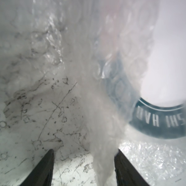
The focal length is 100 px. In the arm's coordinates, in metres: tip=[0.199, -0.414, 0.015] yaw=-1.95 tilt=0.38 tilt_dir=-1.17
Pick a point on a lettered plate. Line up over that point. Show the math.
Lettered plate: at (172, 64)
Where the gripper would land: (80, 149)
Offset right in the picture ≈ 0.078 m
Offset up in the picture ≈ 0.074 m
Picture right, in the arm's axes = (cos(yaw), sin(yaw)) = (cos(-1.95), sin(-1.95)) = (-0.370, -0.929)
Picture up, in the arm's axes = (-sin(yaw), cos(yaw)) = (0.929, -0.370)
Move = offset right · picture right + offset up · picture up = 0.078 · (-0.370, -0.929) + 0.074 · (0.929, -0.370) = (0.040, -0.100) m
Target = tip + move = (0.199, -0.414) + (0.040, -0.100) = (0.239, -0.514) m
Distance to move = √(0.040² + (-0.100)²) = 0.108 m
Lined up before the move (within 0.02 m)? 0.108 ≥ 0.02, so no
